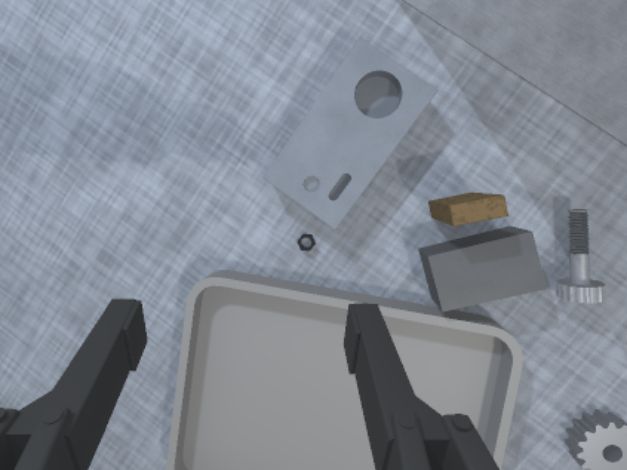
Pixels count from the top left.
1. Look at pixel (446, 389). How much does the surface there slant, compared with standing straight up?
roughly 90°
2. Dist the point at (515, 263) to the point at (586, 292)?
roughly 5.4 centimeters
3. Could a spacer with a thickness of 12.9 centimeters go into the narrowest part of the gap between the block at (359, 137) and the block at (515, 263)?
nope
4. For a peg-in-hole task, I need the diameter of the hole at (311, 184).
roughly 1.2 centimeters
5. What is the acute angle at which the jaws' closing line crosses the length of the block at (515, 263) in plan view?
roughly 17°
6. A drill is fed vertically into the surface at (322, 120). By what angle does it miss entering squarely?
roughly 0°
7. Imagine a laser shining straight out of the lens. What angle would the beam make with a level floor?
roughly 82°
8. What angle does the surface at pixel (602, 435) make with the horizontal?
roughly 3°
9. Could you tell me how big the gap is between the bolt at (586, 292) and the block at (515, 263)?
roughly 1.7 centimeters
